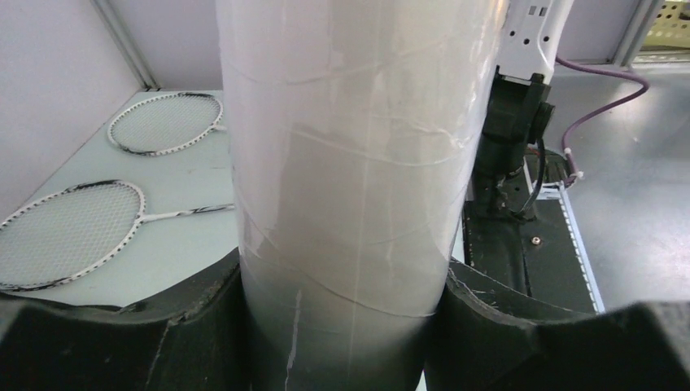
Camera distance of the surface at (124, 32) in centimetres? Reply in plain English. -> The distance from the camera to the surface at (124, 32) is 77.1 centimetres.
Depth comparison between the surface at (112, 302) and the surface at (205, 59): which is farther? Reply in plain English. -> Seen from the camera, of the surface at (112, 302) and the surface at (205, 59) the further one is the surface at (205, 59).
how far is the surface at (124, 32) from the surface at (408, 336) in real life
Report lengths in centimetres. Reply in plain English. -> The direct distance between the surface at (408, 336) and the surface at (124, 32) works out to 94.5 centimetres.
